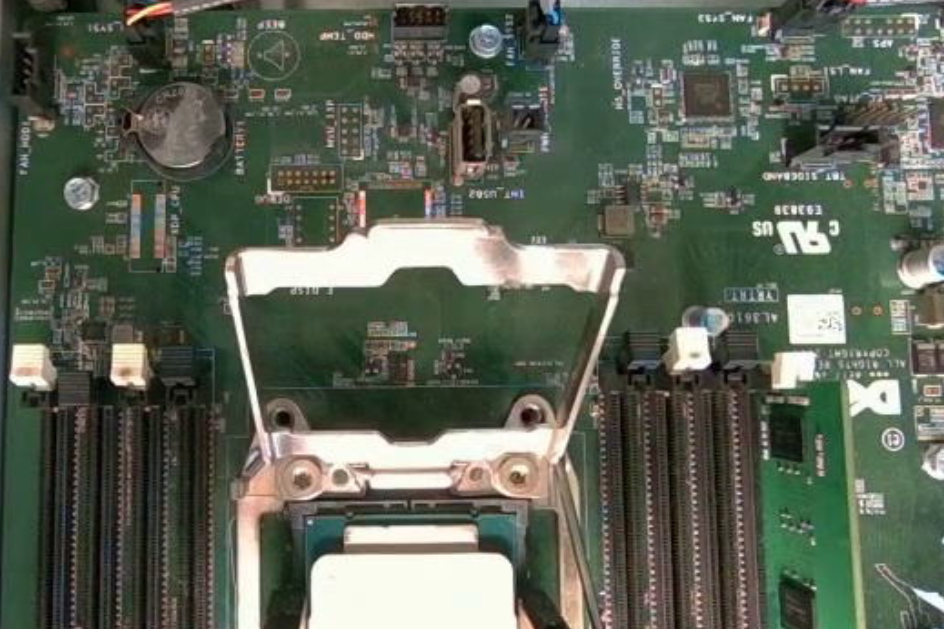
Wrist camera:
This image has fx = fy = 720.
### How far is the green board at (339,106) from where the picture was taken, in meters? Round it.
Around 0.17m.

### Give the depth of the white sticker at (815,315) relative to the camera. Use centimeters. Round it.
Approximately 16cm.

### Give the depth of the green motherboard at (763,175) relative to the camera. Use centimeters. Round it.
Depth: 17cm.

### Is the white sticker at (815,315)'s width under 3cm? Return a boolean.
true

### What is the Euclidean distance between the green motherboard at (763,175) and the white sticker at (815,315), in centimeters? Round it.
I get 3cm.

